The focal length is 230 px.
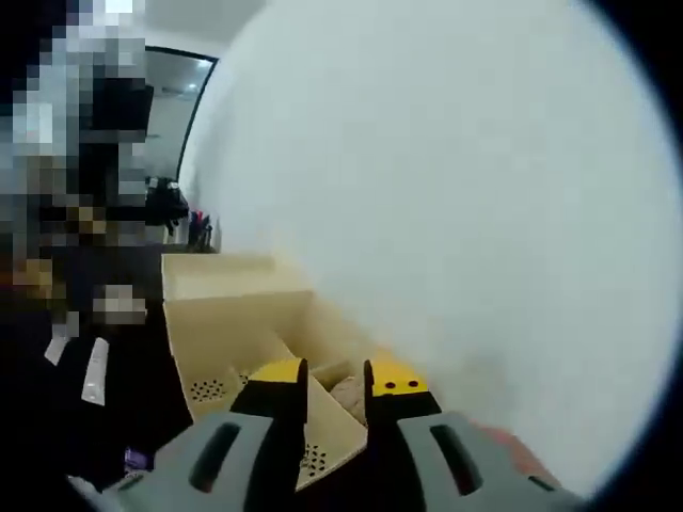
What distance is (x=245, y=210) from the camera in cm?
53.9

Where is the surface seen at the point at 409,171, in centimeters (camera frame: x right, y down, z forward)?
(8.1, -9.7, 23.9)

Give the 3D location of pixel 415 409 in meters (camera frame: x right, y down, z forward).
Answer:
(0.029, 0.057, 0.066)

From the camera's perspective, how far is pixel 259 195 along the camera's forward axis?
1.593 ft

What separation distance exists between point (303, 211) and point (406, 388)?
329mm

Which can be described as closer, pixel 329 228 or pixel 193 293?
pixel 193 293

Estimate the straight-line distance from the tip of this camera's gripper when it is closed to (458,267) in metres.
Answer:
0.139

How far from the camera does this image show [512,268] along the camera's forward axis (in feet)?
0.539

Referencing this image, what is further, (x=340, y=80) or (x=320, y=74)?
(x=320, y=74)

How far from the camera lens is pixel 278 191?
42.8 centimetres

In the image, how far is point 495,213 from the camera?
0.175 meters

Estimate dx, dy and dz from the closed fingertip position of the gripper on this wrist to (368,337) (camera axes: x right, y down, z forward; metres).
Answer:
(0.028, 0.050, 0.148)

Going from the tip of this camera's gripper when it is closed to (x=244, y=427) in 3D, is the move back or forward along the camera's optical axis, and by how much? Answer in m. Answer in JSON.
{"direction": "back", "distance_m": 0.081}

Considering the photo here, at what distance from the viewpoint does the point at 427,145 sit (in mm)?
221

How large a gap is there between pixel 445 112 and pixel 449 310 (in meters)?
0.222

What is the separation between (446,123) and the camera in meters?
0.202

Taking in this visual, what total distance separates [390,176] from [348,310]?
7.20 inches

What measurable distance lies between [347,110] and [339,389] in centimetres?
38.7

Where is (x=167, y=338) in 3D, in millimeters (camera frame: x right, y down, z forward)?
(-299, 146, 291)

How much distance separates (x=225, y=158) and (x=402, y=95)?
2.283 feet

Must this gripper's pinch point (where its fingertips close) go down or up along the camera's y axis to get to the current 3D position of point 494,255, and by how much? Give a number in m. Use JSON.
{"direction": "up", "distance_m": 0.055}

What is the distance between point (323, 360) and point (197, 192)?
3.736ft

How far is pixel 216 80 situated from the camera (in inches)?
48.64

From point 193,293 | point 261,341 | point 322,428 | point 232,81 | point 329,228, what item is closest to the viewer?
point 322,428

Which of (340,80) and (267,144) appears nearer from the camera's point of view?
(340,80)

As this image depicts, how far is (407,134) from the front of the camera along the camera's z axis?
0.237 m

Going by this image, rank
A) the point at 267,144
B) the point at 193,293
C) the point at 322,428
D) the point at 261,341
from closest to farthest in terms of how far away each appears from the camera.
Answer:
the point at 322,428
the point at 193,293
the point at 261,341
the point at 267,144
